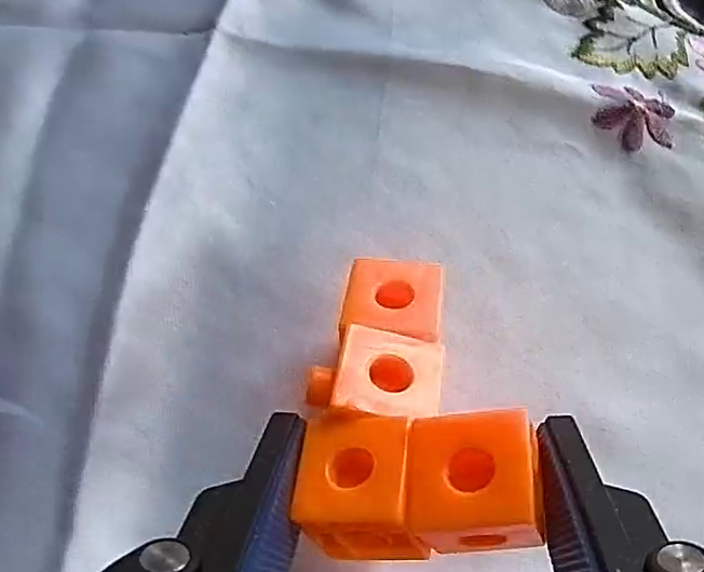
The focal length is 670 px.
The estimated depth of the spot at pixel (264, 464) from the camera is 10 cm.
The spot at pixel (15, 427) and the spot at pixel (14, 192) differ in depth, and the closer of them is the spot at pixel (15, 427).
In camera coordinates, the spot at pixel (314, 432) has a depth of 11 cm.
